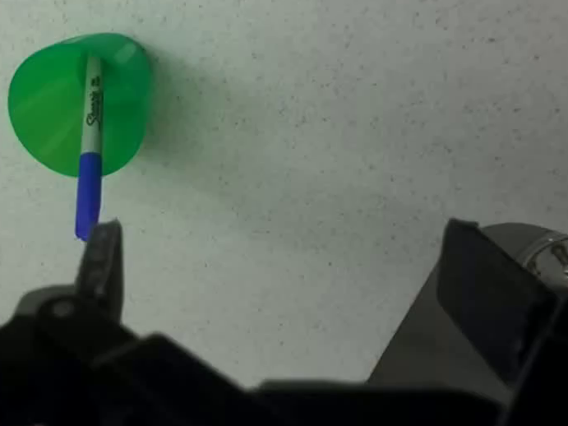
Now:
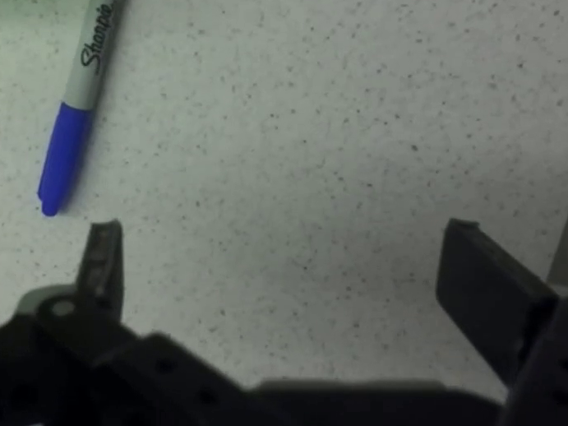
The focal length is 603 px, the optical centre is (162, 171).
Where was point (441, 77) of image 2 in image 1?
[350, 234]
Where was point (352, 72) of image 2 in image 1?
[303, 221]
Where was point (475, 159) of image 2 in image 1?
[361, 276]
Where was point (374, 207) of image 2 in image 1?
[303, 288]
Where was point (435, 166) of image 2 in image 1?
[339, 275]
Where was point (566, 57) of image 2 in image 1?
[417, 239]
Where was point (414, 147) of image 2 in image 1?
[330, 264]
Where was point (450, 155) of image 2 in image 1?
[348, 271]
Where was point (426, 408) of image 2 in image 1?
on the gripper
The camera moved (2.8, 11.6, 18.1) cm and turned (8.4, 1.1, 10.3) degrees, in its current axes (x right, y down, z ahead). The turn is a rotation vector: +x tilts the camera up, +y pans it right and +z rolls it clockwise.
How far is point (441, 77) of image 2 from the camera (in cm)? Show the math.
Match in image 1: (350, 234)
Lens distortion: small
Corrected for the turn = (350, 234) rotated by (-8.4, -1.1, -10.3) degrees = (358, 290)
Parallax in y = 290 - 77 = 213 px
Pixels from centre = 290 - 171 = 119 px
Depth = (focal length * move down - pixels from centre * move ahead) / parallax = (603 * 11.6 - 119 * 18.1) / 213 = (6994.8 - 2153.9) / 213 = 4840.9 / 213 = 22.7 cm
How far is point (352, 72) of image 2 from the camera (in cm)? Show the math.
Match in image 1: (303, 221)
Lens distortion: small
Corrected for the turn = (303, 221) rotated by (-8.4, -1.1, -10.3) degrees = (308, 285)
Parallax in y = 285 - 72 = 213 px
Pixels from centre = 285 - 171 = 114 px
Depth = (focal length * move down - pixels from centre * move ahead) / parallax = (603 * 11.6 - 114 * 18.1) / 213 = (6994.8 - 2063.4) / 213 = 4931.4 / 213 = 23.2 cm
